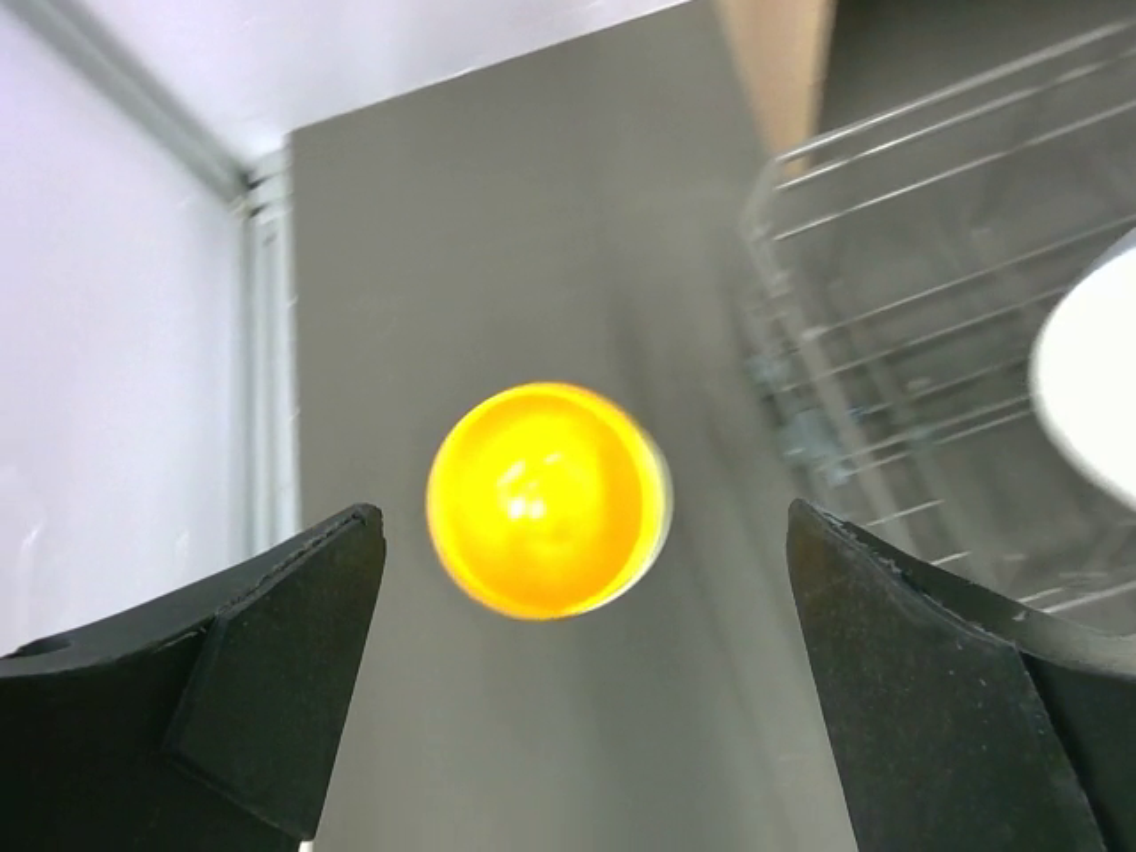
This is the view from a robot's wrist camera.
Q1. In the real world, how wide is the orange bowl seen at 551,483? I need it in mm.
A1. 116 millimeters.

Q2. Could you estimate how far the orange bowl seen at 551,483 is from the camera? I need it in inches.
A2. 14.2 inches.

